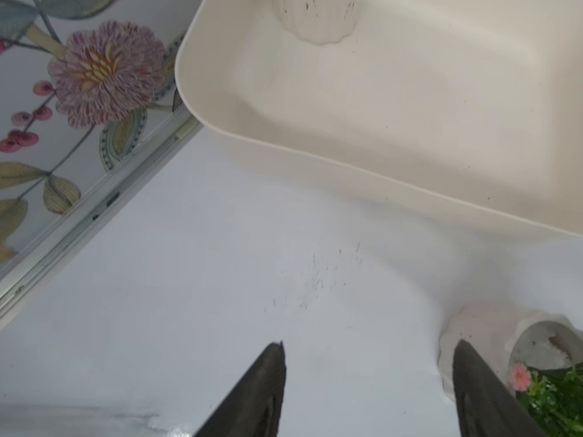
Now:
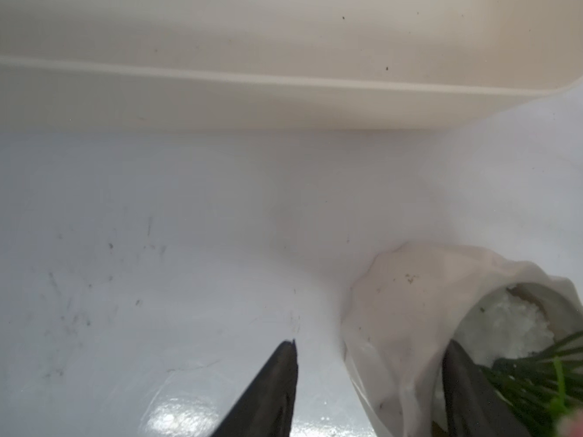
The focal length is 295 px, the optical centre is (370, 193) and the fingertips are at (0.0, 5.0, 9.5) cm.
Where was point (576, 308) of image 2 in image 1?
out of view
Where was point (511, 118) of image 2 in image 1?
[563, 246]
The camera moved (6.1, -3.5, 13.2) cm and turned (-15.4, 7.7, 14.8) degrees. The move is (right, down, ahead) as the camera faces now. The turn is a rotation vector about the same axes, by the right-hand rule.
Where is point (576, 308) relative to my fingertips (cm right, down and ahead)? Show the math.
Same point in image 1: out of view, so can't triangulate
Depth by eye ≈ 10.7 cm
Right of the camera ≈ 7.5 cm
Down from the camera ≈ 3.9 cm
From the fingertips = (right, down, depth) − fingertips = (7.5, 3.9, 10.7) − (0.0, 5.0, 9.5) = (7.5, -1.1, 1.2) cm
Between the fingers? no
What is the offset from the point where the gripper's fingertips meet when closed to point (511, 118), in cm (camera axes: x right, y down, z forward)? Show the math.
Same point in image 1: (563, 246)
Lens distortion: small
Corrected for the turn = (563, 246) rotated by (15.4, -7.7, -14.8) degrees = (509, 123)
Disparity in y = 123 − 118 = 5 px, too small to triangulate
Depth by eye ≈ 20.3 cm
Right of the camera ≈ 9.7 cm
Down from the camera ≈ -4.8 cm
From the fingertips = (right, down, depth) − fingertips = (9.7, -4.8, 20.3) − (0.0, 5.0, 9.5) = (9.7, -9.8, 10.8) cm
Between the fingers? no
